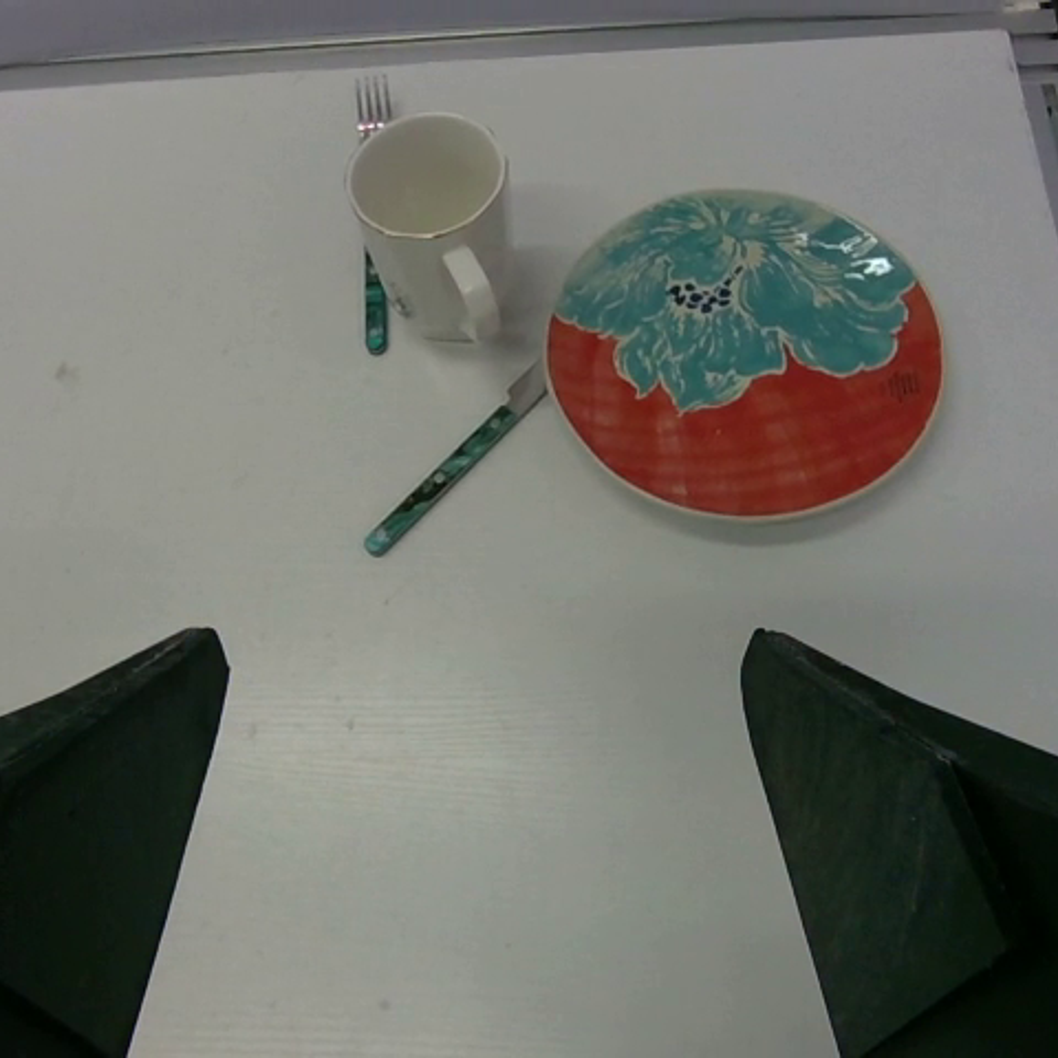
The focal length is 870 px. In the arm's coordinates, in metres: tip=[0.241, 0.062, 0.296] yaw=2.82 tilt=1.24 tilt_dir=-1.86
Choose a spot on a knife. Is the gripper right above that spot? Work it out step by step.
Knife: pixel (525, 391)
Going straight down, the gripper lands at: (554, 793)
Gap right in the image: about -0.009 m
Gap up in the image: about 0.225 m
Image right, in the arm's axes = (cos(yaw), sin(yaw)) = (cos(2.82), sin(2.82)) = (-0.949, 0.316)
Image up, in the arm's axes = (-sin(yaw), cos(yaw)) = (-0.316, -0.949)
Move = gap right * image right + gap up * image up = -0.009 * (-0.949, 0.316) + 0.225 * (-0.316, -0.949) = (-0.063, -0.216) m
New position = tip + move = (0.241, 0.062) + (-0.063, -0.216) = (0.178, -0.154) m
Length of the move = sqrt((-0.063)^2 + (-0.216)^2) = 0.225 m
Lined up (within 0.02 m)? 0.225 >= 0.02, so no
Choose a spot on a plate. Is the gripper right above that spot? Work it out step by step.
Plate: pixel (746, 364)
Going straight down, the gripper lands at: (554, 793)
Gap right in the image: about 0.116 m
Gap up in the image: about 0.227 m
Image right, in the arm's axes = (cos(yaw), sin(yaw)) = (cos(2.82), sin(2.82)) = (-0.949, 0.316)
Image up, in the arm's axes = (-sin(yaw), cos(yaw)) = (-0.316, -0.949)
Move = gap right * image right + gap up * image up = 0.116 * (-0.949, 0.316) + 0.227 * (-0.316, -0.949) = (-0.182, -0.179) m
New position = tip + move = (0.241, 0.062) + (-0.182, -0.179) = (0.059, -0.117) m
Length of the move = sqrt((-0.182)^2 + (-0.179)^2) = 0.255 m
Lined up (within 0.02 m)? 0.255 >= 0.02, so no
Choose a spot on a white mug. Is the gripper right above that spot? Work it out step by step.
White mug: pixel (428, 181)
Going straight down, the gripper lands at: (554, 793)
Gap right in the image: about -0.053 m
Gap up in the image: about 0.311 m
Image right, in the arm's axes = (cos(yaw), sin(yaw)) = (cos(2.82), sin(2.82)) = (-0.949, 0.316)
Image up, in the arm's axes = (-sin(yaw), cos(yaw)) = (-0.316, -0.949)
Move = gap right * image right + gap up * image up = -0.053 * (-0.949, 0.316) + 0.311 * (-0.316, -0.949) = (-0.048, -0.312) m
New position = tip + move = (0.241, 0.062) + (-0.048, -0.312) = (0.193, -0.250) m
Length of the move = sqrt((-0.048)^2 + (-0.312)^2) = 0.316 m
Lined up (within 0.02 m)? 0.316 >= 0.02, so no
